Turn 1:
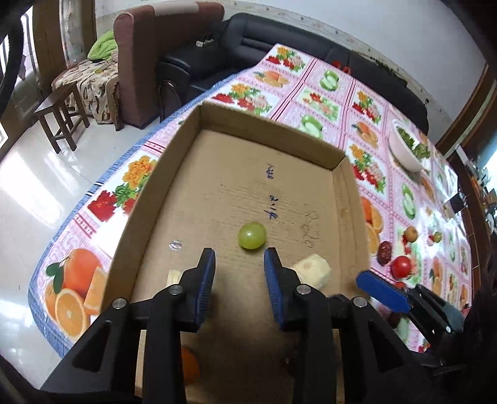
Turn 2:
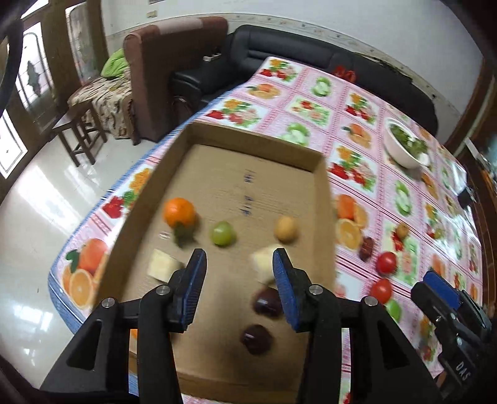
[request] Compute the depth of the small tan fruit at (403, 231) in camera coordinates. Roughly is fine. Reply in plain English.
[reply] Depth: 21 centimeters.
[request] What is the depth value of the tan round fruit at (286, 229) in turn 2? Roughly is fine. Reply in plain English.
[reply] The camera is 20 centimeters from the tan round fruit at (286, 229) in turn 2.
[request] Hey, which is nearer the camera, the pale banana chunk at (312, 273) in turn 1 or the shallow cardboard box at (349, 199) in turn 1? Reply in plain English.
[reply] The pale banana chunk sits closer.
